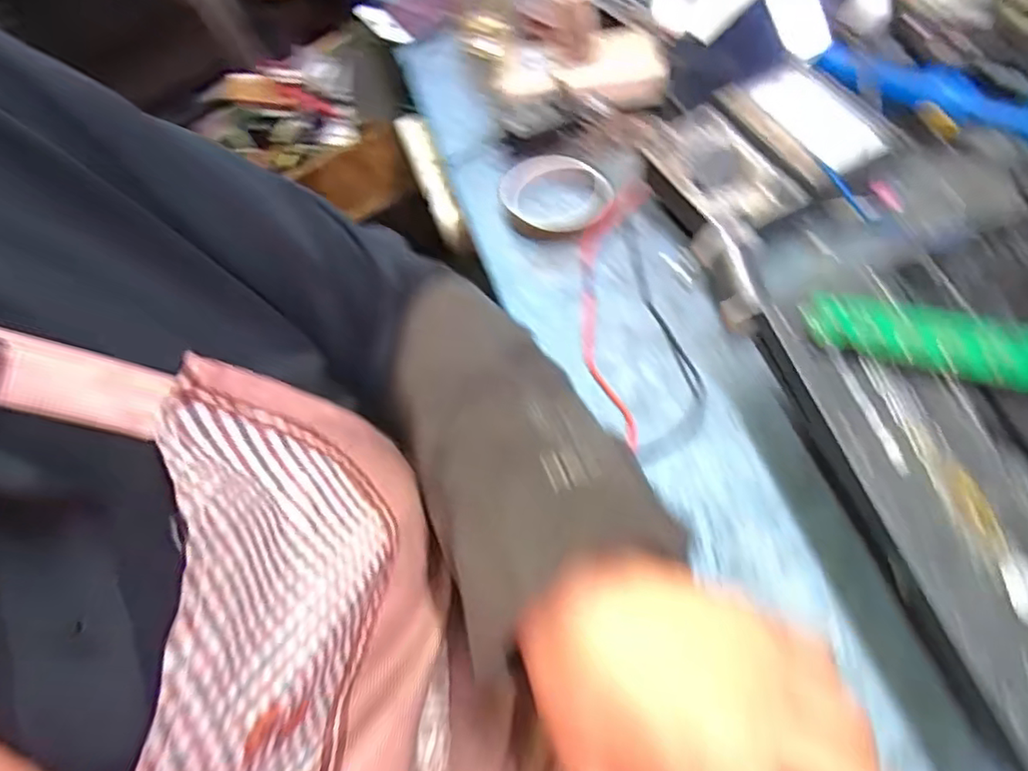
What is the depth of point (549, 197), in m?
0.491
